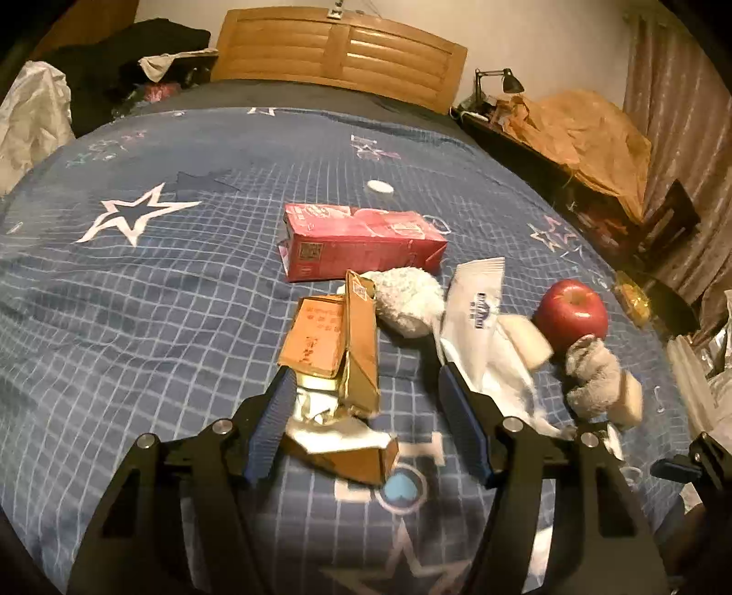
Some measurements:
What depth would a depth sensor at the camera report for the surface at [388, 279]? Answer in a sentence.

The z-distance from the camera to the surface at [388, 279] is 173 millimeters.

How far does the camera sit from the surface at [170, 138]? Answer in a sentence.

From the lens, the surface at [170, 138] is about 378 millimeters away.

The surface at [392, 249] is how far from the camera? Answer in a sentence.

Measured from the camera, the surface at [392, 249] is 212 millimeters away.

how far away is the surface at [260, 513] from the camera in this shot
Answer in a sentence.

The camera sees the surface at [260, 513] at a depth of 89 millimeters.

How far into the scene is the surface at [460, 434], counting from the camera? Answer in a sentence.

From where the picture was taken, the surface at [460, 434] is about 84 millimeters away.

